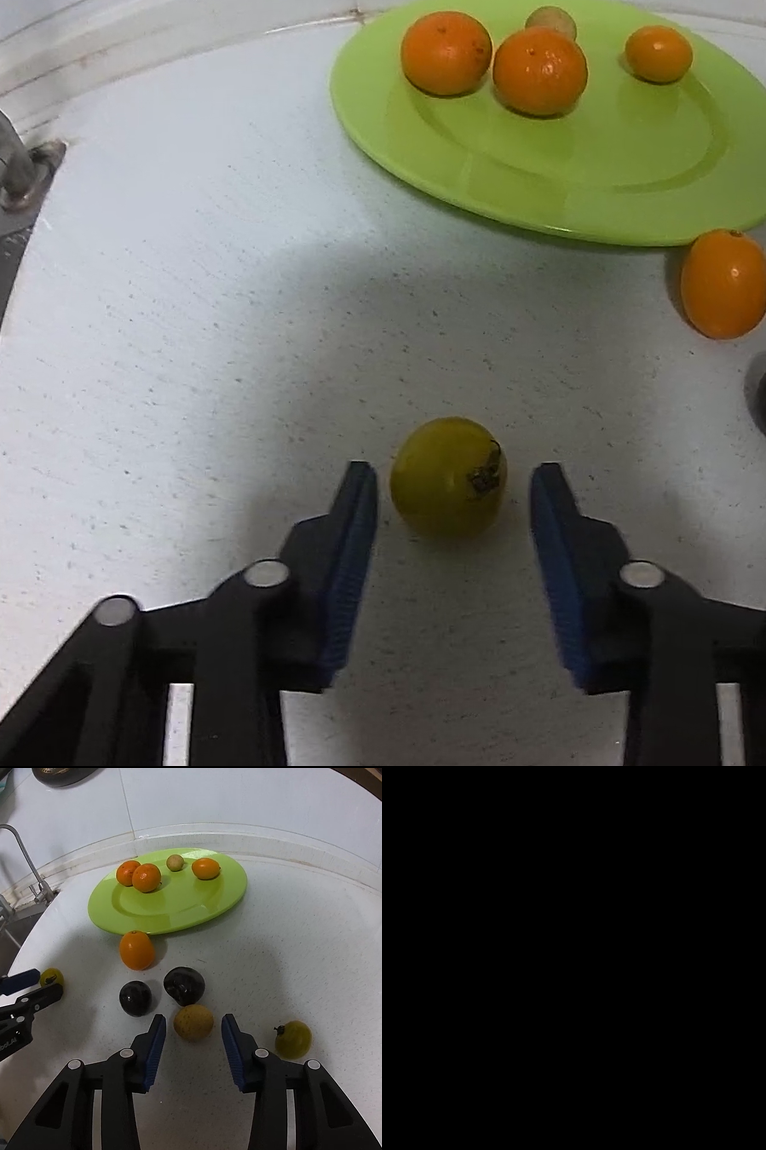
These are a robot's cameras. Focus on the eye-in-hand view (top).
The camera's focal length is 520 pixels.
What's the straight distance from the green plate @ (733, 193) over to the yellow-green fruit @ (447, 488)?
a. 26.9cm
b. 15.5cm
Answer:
b
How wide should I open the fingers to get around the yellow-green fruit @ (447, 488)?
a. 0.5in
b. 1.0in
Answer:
b
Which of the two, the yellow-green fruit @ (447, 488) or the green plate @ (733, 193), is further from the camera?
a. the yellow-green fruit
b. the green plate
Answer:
b
